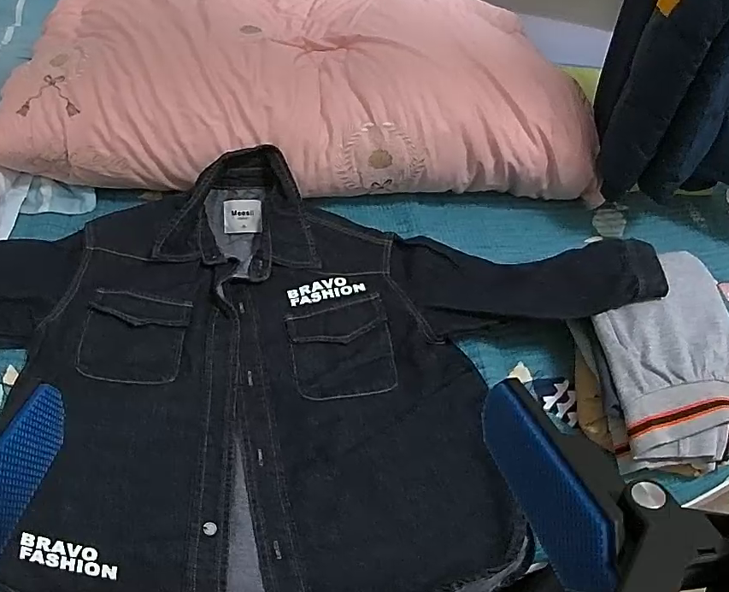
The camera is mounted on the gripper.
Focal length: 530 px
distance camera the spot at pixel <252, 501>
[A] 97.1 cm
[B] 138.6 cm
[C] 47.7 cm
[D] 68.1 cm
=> C
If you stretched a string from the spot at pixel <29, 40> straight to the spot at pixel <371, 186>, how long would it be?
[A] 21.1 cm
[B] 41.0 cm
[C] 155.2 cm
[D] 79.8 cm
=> D
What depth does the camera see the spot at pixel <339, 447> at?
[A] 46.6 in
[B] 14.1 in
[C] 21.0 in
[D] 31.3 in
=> C
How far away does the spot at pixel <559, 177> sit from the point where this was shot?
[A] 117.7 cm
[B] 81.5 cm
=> B
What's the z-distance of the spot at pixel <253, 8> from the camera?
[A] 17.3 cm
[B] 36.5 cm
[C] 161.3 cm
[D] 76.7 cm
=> D
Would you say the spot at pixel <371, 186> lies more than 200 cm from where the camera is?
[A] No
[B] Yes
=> A
